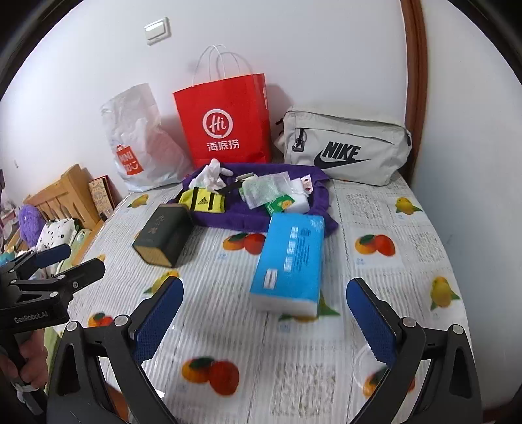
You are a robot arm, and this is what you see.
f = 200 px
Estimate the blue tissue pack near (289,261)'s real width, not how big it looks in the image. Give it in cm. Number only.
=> 8.7
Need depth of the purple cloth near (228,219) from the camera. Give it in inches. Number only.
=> 15.2
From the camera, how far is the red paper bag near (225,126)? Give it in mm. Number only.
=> 475
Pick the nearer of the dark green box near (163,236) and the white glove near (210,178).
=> dark green box
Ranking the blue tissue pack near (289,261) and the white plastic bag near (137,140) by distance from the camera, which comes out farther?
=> white plastic bag
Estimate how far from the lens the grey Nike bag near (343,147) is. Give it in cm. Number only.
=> 44.0
